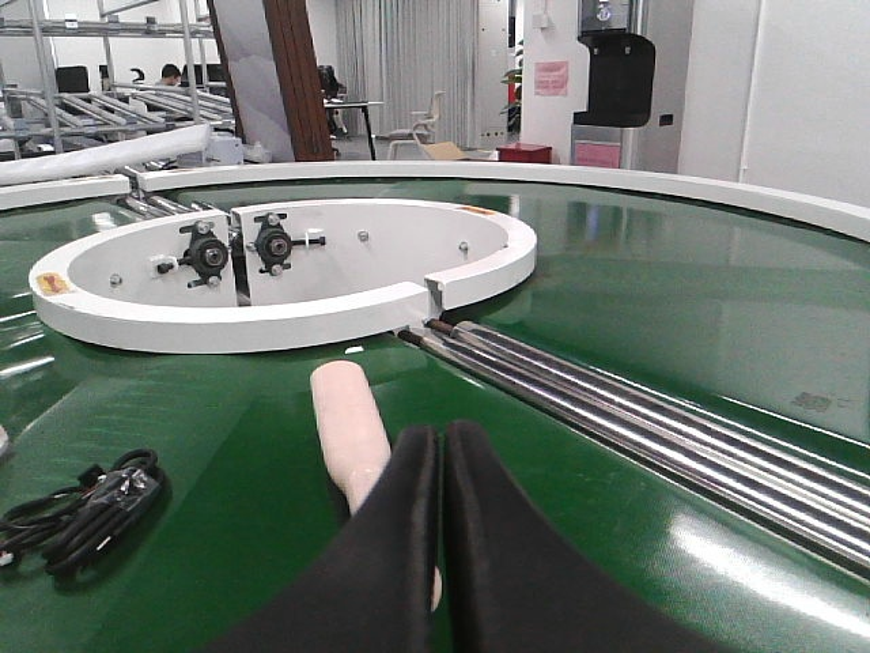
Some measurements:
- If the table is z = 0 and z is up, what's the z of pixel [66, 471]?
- 0.000 meters
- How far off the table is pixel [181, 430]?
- 0.000 meters
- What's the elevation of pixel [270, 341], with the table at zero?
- 0.015 meters
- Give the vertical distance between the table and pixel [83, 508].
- 0.018 meters
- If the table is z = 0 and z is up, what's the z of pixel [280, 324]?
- 0.031 meters
